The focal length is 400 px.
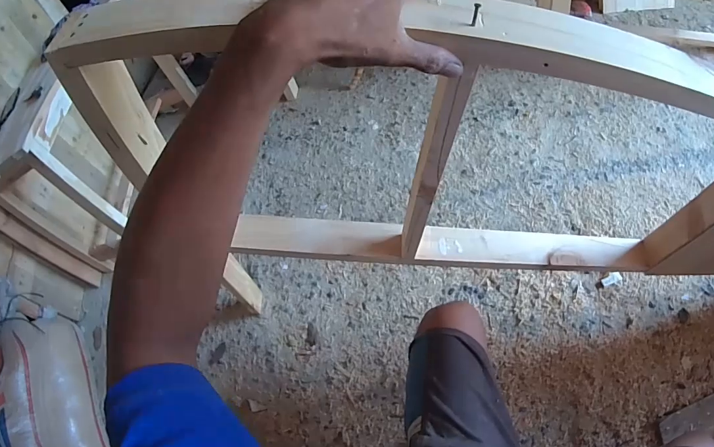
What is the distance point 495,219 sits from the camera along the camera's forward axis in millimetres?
1057

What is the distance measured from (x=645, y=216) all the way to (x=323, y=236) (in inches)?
35.87

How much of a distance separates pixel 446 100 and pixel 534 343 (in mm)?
747

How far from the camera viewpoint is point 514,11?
285 millimetres

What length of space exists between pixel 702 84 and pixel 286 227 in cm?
63.5

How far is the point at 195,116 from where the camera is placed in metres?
0.242

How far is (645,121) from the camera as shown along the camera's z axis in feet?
3.538

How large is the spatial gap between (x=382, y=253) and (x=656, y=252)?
53.3 centimetres

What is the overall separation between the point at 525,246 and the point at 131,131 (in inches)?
25.35

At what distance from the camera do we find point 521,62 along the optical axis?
28.6 cm

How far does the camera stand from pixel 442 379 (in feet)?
1.974

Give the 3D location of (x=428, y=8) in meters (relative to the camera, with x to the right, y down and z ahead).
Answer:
(0.049, -0.171, 0.285)

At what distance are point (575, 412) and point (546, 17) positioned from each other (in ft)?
2.817

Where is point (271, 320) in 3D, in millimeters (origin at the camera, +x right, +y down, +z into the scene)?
(-250, 273, 1117)

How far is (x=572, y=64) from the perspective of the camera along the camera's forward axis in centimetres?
27.6

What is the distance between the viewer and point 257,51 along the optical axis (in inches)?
8.90

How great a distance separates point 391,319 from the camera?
1019mm

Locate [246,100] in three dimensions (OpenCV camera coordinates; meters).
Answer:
(-0.070, -0.073, 0.232)
